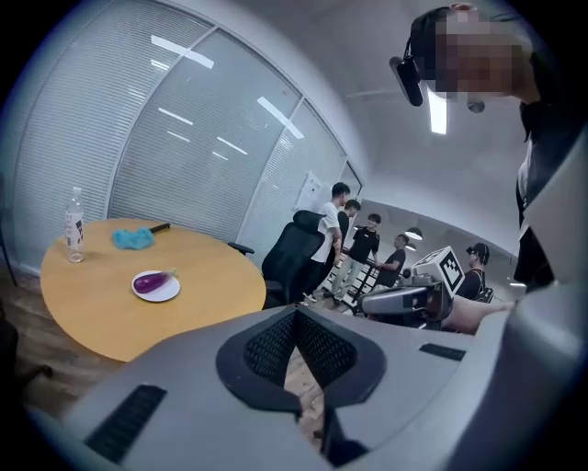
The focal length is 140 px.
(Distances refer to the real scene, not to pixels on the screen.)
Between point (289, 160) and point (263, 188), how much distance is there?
42.7 cm

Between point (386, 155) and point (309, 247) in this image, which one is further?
point (386, 155)

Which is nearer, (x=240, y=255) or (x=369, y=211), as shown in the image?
(x=240, y=255)

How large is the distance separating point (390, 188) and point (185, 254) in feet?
10.203

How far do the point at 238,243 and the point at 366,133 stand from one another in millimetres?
2833

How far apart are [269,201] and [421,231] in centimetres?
383.4

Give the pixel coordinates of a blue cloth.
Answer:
(134, 240)

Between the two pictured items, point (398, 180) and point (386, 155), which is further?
point (386, 155)

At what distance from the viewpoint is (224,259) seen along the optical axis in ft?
2.470

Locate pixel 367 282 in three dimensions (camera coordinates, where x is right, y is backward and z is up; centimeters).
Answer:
(137.2, -233.9, -84.9)

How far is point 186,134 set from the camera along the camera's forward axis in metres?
0.712

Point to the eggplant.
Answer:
(153,280)

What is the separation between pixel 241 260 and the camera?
2.760ft

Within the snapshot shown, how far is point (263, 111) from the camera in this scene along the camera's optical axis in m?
0.985

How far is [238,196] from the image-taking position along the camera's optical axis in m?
1.158

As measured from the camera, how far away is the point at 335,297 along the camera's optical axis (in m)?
2.482

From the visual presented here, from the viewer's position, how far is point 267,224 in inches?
57.52

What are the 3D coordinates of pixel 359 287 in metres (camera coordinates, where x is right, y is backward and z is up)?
(1.243, -2.372, -0.941)

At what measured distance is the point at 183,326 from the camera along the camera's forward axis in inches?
10.67
